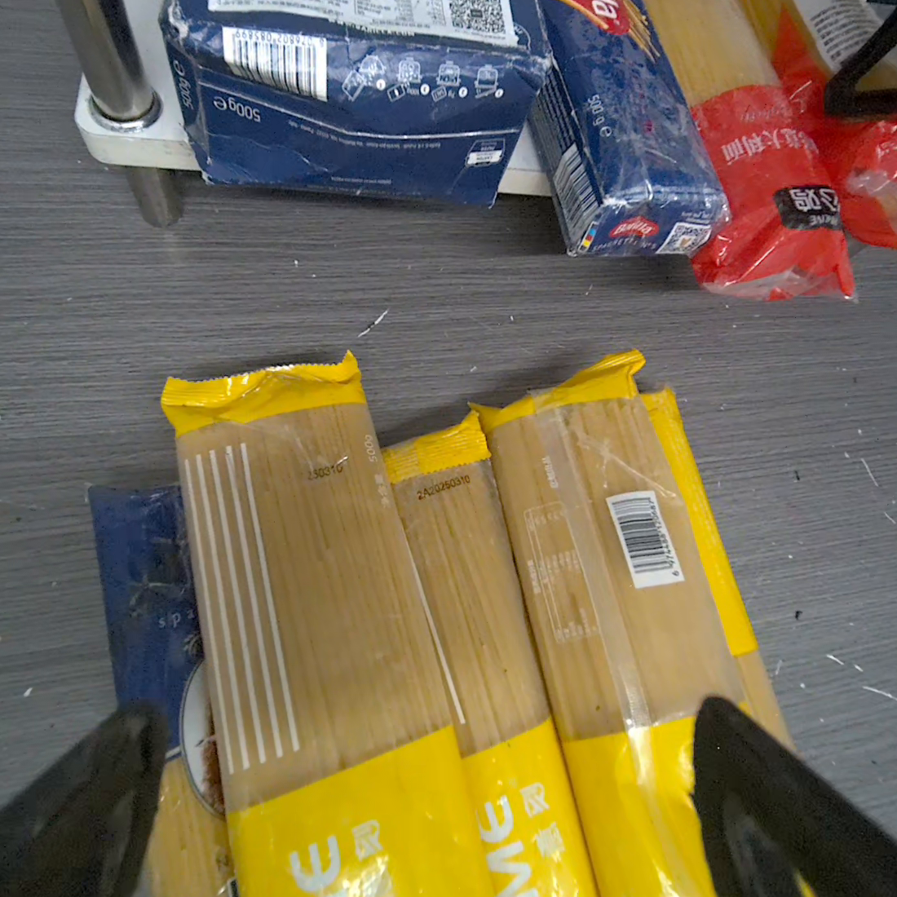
In this wrist-cam shot, is the dark-blue bag @ x=143, y=580 on the left or the right side of the fingers? left
With 5 cm more along my pointing direction, would I still be short of the dark-blue bag @ x=143, y=580? Write 1 for yes and 0 for no. 1
